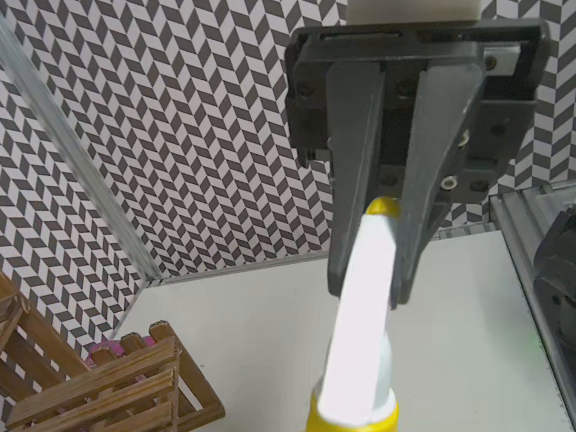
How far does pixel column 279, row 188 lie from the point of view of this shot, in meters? The camera is separated from pixel column 279, row 188 by 0.771 m.
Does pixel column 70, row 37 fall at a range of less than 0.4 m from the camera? no
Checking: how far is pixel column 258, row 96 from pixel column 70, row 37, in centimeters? In the real scene, pixel column 258, row 96 and pixel column 70, row 37 are separated by 32.7 cm, point to point.
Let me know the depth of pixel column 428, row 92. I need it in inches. Along the camera's viewing axis, pixel column 428, row 92 is 6.2 in out.
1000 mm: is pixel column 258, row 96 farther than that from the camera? no
